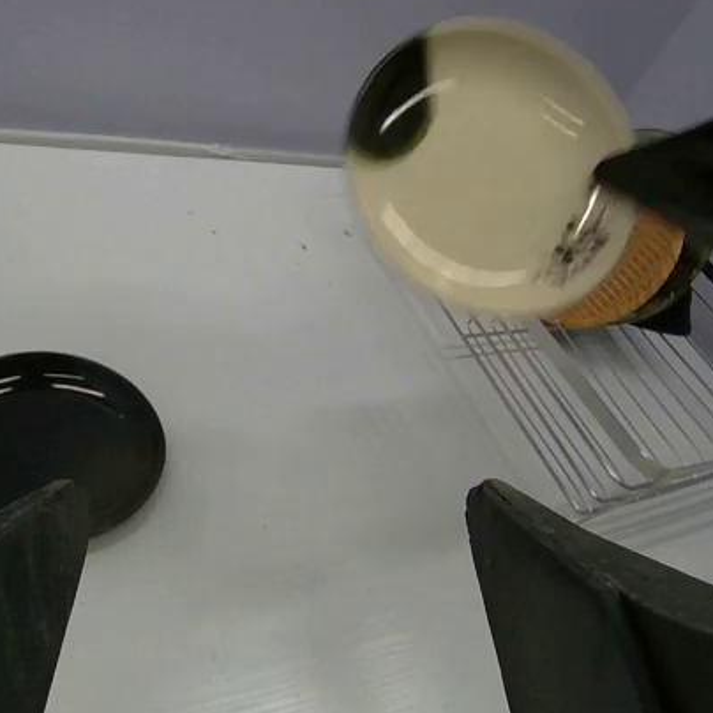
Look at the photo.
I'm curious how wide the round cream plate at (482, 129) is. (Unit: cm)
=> 12.8 cm wide.
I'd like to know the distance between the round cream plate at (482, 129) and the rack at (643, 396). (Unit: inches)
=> I get 18.5 in.
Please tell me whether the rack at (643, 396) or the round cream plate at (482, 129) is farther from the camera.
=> Probably the rack.
